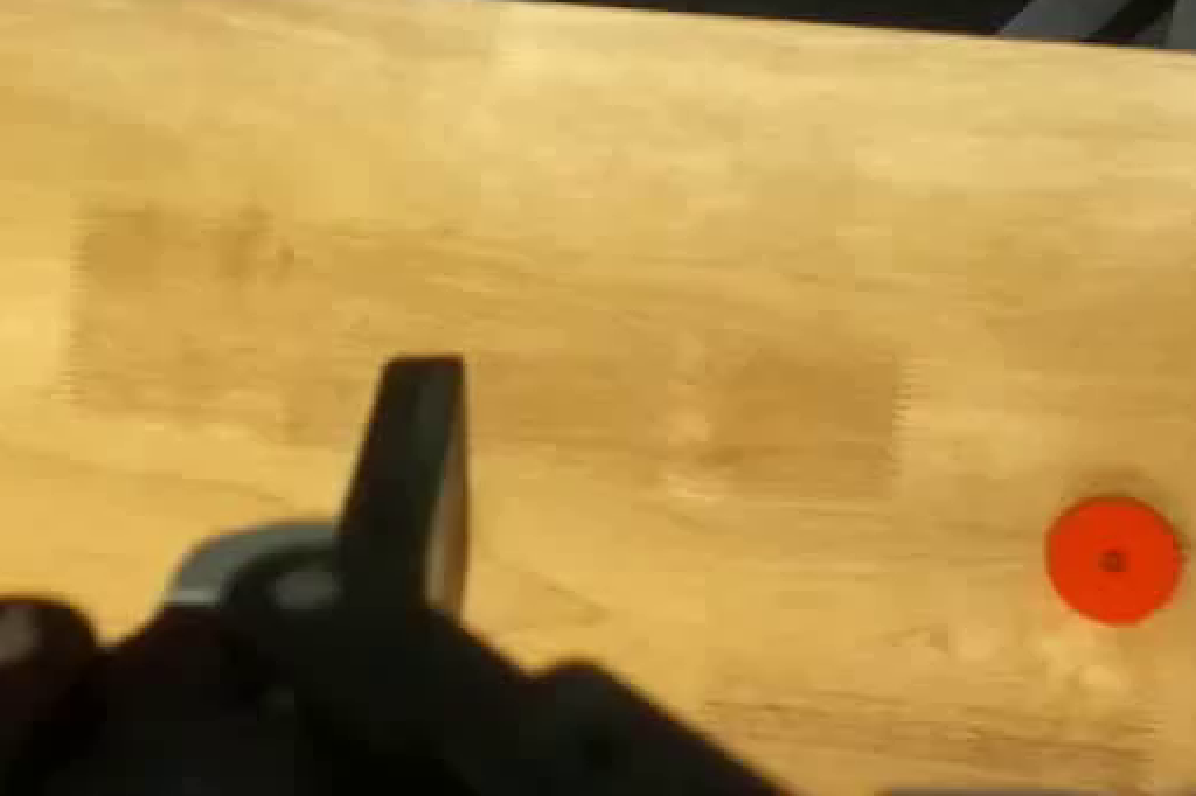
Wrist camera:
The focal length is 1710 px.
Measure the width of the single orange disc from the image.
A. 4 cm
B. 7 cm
A
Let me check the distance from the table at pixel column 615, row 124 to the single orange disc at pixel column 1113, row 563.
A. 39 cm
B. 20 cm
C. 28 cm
B
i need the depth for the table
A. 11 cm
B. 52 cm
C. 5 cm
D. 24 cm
B
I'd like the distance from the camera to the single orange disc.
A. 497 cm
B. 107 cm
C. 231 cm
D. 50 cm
D
